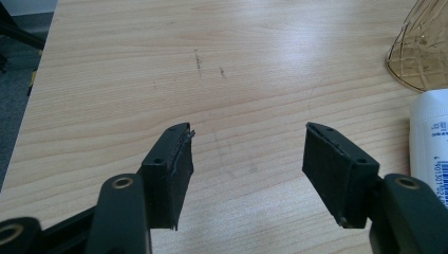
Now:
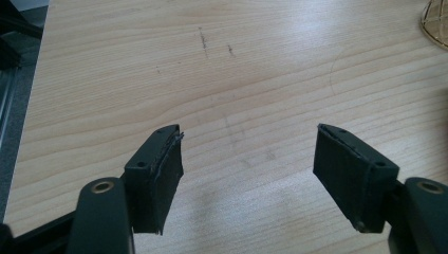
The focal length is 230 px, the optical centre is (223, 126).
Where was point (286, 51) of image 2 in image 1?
[272, 77]
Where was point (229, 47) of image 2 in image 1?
[221, 69]
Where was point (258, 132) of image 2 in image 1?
[243, 147]
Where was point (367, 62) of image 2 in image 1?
[341, 92]
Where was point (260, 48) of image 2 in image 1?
[249, 72]
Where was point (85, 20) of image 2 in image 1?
[87, 34]
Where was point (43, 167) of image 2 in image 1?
[37, 169]
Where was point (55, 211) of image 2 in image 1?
[46, 211]
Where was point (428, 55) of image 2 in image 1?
[391, 89]
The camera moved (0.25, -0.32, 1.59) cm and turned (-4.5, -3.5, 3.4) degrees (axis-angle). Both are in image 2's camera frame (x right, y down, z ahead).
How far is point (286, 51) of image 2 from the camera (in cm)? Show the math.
Match in image 1: (272, 77)
Lens distortion: small
Without the rotation = (272, 77) rotated by (4.5, 3.5, -3.4) degrees = (284, 53)
Disparity in x = 284 - 286 = -2 px, too small to triangulate
Estimated depth ≈ 19.0 cm
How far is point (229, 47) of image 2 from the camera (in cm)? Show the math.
Match in image 1: (221, 69)
Lens distortion: small
Without the rotation = (221, 69) rotated by (4.5, 3.5, -3.4) degrees = (231, 49)
Disparity in x = 231 - 229 = 2 px, too small to triangulate
Estimated depth ≈ 19.7 cm
